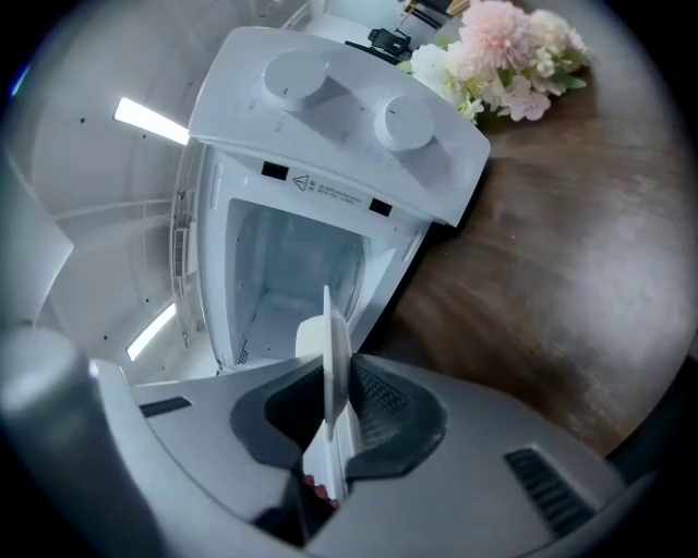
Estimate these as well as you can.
[request] Point (292, 262) farther than point (225, 291) by? Give it in centimeters.
[reply] 29 cm
[request] is point (235, 227) behind point (314, 166) depth-wise
Write 1 for yes and 0 for no.
[reply] 1
[request] nearer the camera? point (261, 244) or point (470, 281)
[reply] Point (470, 281)
[request] How far off is point (349, 133) from point (314, 166)? Give it in centimeters.
[reply] 3 cm
[request] Estimate how far point (470, 281) lies from point (261, 244) in the physical scene. Give it in centimeters.
[reply] 41 cm
[request] Tell me if point (349, 133) is nearer to the camera than 4.1 cm. Write 1 for yes and 0 for no.
[reply] 0
